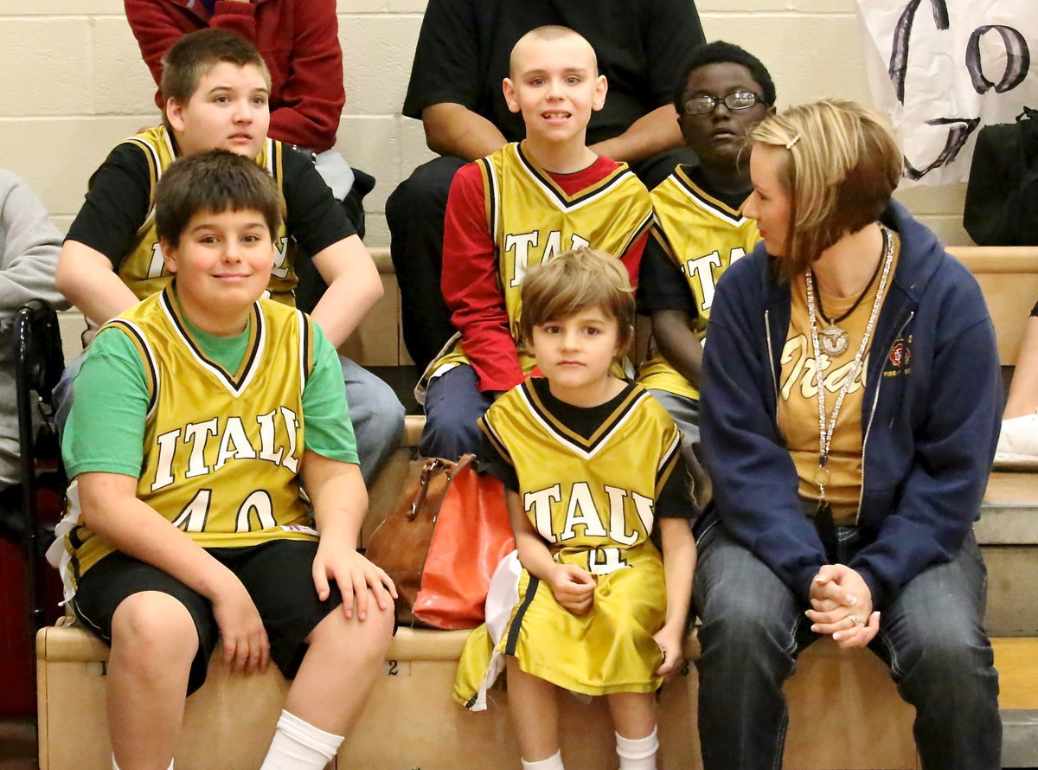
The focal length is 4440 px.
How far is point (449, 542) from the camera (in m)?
6.407
